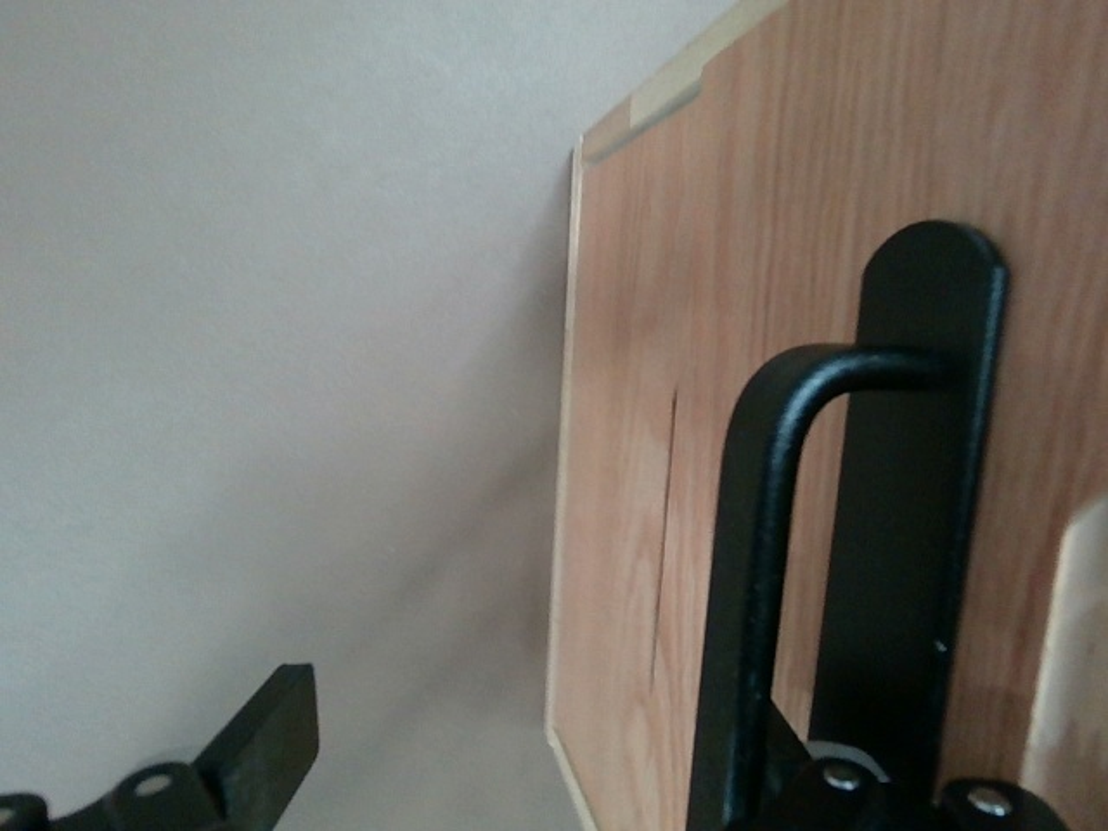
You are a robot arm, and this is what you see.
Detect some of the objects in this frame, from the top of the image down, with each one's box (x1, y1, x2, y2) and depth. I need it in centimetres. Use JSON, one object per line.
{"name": "wooden door", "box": [547, 0, 1108, 831], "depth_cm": 17.9}
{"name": "black door handle", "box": [687, 222, 1008, 831], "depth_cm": 10.4}

